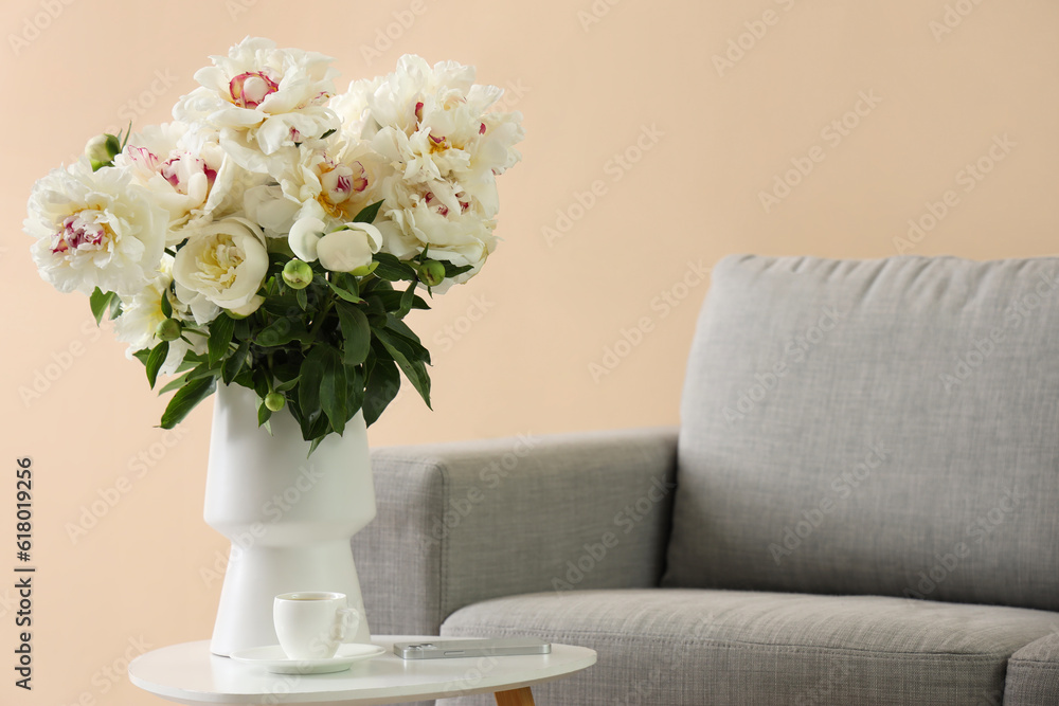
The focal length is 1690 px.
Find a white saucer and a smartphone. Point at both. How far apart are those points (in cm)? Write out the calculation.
White saucer: at (306, 666), depth: about 134.5 cm
Smartphone: at (471, 648), depth: about 143.4 cm
Offset across the image: about 12.9 cm
Depth offset = 143.4 - 134.5 = 8.9 cm
Total distance = sqrt(offset across the image^2 + depth offset^2) = sqrt(12.9^2 + 8.9^2) = 15.7 cm
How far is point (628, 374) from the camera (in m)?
2.58
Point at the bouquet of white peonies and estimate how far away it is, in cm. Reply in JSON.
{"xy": [283, 229], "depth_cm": 138.7}
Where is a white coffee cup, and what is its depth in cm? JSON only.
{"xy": [312, 622], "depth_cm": 136.1}
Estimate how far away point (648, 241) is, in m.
2.56
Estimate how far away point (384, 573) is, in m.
1.85
